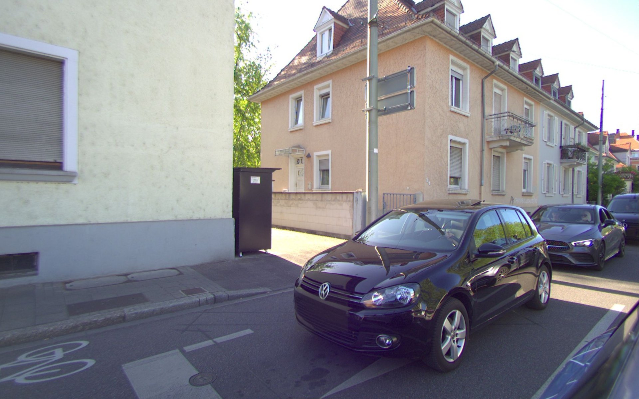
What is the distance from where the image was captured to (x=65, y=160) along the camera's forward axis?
538cm

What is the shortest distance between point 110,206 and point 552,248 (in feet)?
29.5

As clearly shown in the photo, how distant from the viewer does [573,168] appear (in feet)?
82.4

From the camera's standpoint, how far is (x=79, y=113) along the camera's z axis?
5431mm

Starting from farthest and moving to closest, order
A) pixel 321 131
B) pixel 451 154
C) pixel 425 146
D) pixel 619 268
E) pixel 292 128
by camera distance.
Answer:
pixel 292 128 > pixel 321 131 > pixel 451 154 > pixel 425 146 > pixel 619 268

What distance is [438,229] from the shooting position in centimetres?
493

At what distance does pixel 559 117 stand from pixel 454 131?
14566mm

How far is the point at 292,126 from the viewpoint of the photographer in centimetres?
1819

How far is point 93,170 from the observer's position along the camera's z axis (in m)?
5.59

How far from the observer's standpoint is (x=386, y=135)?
1347 cm

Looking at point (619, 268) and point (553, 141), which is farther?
point (553, 141)

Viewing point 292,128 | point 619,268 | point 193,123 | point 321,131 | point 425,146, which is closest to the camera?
point 193,123

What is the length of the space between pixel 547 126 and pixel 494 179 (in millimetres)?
8525

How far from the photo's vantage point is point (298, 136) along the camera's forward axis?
1798 centimetres

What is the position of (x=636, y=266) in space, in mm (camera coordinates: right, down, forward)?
(7184, 1529, 7396)

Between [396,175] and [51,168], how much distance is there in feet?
35.5

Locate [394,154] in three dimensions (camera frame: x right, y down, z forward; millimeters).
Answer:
(3167, -1581, 13141)

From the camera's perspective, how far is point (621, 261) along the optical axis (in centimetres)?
787

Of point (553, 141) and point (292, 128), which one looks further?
point (553, 141)

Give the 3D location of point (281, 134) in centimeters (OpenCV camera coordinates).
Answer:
(-197, -344, 1923)

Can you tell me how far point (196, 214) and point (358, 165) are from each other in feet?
30.1

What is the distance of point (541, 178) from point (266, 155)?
56.4 feet

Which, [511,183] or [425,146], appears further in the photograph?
[511,183]
